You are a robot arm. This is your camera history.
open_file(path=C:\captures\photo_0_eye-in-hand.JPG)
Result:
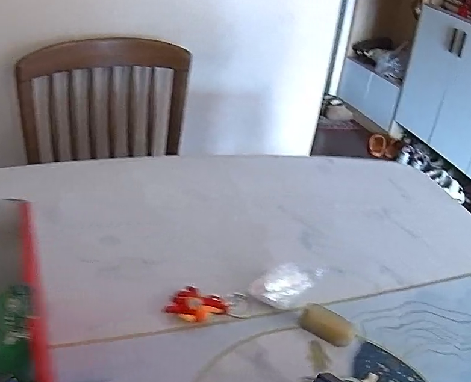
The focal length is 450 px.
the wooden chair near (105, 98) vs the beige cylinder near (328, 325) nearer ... The beige cylinder.
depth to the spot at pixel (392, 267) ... 501 mm.
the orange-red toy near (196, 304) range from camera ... 382 mm.
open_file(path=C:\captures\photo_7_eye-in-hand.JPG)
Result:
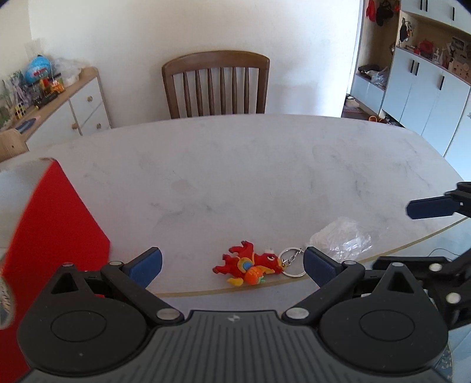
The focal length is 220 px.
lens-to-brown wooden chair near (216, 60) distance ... 787 mm.
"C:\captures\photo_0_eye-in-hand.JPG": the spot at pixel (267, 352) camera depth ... 365 mm.
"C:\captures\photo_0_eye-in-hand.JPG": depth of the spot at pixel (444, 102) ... 2361 mm.
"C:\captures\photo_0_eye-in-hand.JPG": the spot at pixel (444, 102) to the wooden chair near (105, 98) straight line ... 1972 mm.
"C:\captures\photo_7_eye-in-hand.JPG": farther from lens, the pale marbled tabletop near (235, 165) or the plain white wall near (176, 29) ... The plain white wall.
